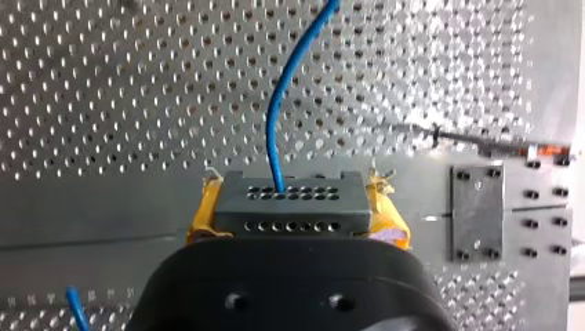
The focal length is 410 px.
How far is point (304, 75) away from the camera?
38.7 centimetres

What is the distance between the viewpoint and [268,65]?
38.4cm

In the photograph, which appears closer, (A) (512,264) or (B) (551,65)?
(B) (551,65)

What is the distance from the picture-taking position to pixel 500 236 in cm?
41.6

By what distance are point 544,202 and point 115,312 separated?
44.6 centimetres

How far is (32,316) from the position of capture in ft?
1.374

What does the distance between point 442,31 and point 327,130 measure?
0.139 meters

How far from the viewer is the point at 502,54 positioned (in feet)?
1.278

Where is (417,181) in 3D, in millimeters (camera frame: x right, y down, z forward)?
(124, 11, 408)

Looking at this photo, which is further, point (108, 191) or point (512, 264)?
point (512, 264)

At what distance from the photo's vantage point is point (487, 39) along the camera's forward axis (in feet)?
1.269

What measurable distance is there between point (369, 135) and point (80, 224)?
293mm

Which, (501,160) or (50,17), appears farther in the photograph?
(501,160)

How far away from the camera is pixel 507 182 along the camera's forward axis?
1.349 feet

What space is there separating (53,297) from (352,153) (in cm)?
33.1

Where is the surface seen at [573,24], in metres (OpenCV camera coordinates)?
(0.265, -0.137, 0.387)

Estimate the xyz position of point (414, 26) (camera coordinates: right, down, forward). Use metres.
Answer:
(0.114, -0.132, 0.383)

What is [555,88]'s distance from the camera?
0.397 meters

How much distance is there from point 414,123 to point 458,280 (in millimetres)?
170

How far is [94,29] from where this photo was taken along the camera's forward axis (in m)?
0.375

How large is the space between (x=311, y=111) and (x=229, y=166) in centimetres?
9.5
